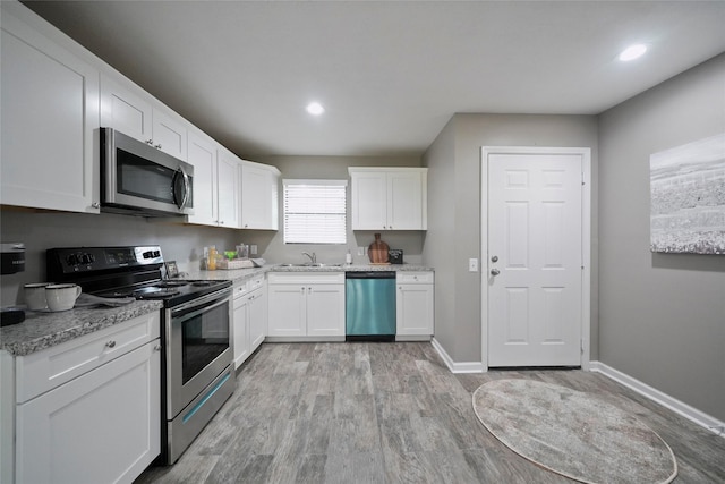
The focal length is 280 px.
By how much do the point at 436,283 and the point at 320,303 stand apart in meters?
1.47

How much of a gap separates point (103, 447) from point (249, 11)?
7.29 feet

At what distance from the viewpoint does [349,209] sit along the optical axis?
13.5 ft

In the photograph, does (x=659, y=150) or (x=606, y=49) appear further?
(x=659, y=150)

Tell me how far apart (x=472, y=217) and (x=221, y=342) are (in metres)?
2.46

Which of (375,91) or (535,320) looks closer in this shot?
(375,91)

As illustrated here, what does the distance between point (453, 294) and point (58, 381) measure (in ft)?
8.72

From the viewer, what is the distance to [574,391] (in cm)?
234

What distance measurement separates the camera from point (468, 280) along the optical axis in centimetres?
272

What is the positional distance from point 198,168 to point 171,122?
48cm

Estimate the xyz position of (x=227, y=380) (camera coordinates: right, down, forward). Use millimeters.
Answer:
(-1075, 1098, 2195)

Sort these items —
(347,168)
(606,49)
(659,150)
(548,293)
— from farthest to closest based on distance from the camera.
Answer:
(347,168) → (548,293) → (659,150) → (606,49)

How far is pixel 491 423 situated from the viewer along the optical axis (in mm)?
1930

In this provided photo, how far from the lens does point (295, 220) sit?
412 centimetres

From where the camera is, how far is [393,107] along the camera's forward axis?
2561 mm

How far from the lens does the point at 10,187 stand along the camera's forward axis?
112 cm

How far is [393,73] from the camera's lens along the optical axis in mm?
2031

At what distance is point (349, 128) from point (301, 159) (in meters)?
1.27

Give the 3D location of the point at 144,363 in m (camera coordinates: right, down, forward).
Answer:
(-1.14, 0.64, 1.45)

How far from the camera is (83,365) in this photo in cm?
113

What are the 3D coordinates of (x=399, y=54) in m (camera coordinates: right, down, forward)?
(0.24, -1.24, 1.83)

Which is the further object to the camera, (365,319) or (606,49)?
(365,319)

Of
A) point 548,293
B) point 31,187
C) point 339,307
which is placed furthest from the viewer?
point 339,307
